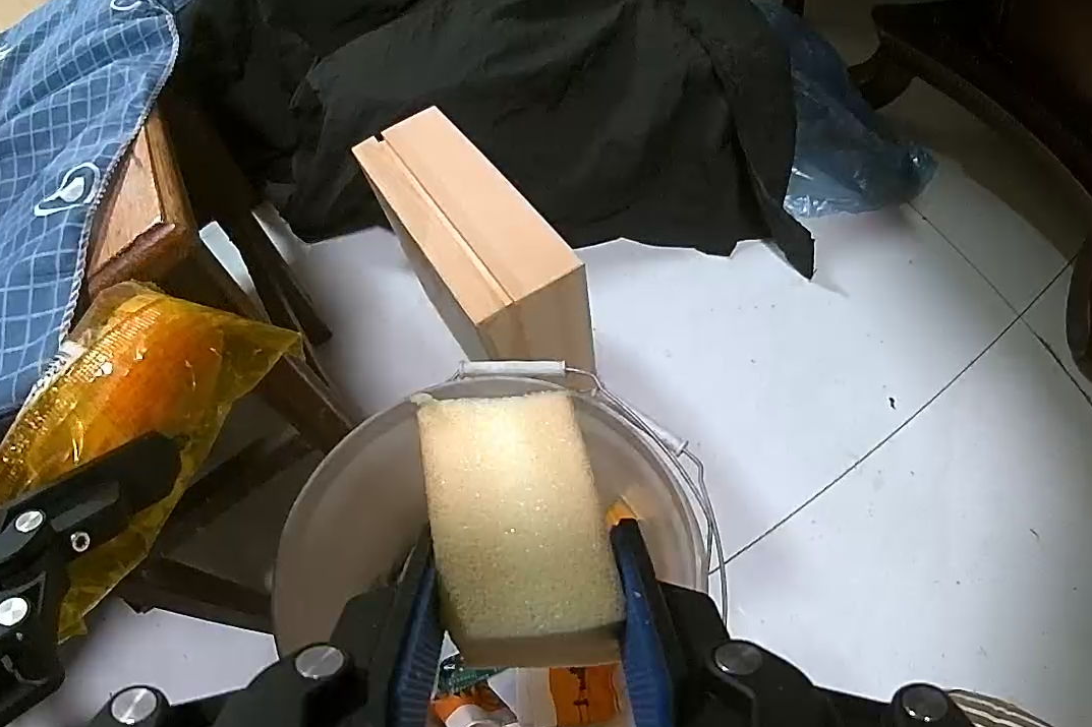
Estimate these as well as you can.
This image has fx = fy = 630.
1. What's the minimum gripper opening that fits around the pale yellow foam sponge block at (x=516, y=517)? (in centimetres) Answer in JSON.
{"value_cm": 3.0}
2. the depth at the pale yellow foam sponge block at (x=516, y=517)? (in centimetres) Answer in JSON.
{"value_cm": 10.9}
